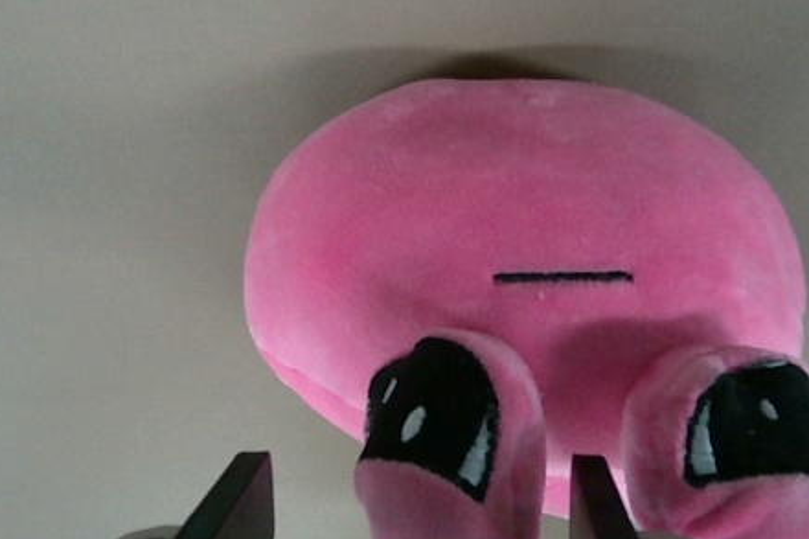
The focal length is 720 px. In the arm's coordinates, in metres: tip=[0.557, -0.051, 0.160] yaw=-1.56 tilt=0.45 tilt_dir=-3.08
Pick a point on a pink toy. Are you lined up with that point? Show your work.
Pink toy: at (523, 254)
Spot straight below the gripper: (418, 511)
Offset right in the picture ≈ 0.027 m
Offset up in the picture ≈ 0.041 m
Picture right, in the arm's axes = (cos(yaw), sin(yaw)) = (cos(-1.56), sin(-1.56)) = (0.011, -1.000)
Picture up, in the arm's axes = (-sin(yaw), cos(yaw)) = (1.000, 0.011)
Move = offset right × picture right + offset up × picture up = 0.027 × (0.011, -1.000) + 0.041 × (1.000, 0.011) = (0.041, -0.027) m
New position = tip + move = (0.557, -0.051) + (0.041, -0.027) = (0.598, -0.078) m
Distance to move = √(0.041² + (-0.027)²) = 0.049 m
Lined up (within 0.02 m)? 0.049 ≥ 0.02, so no
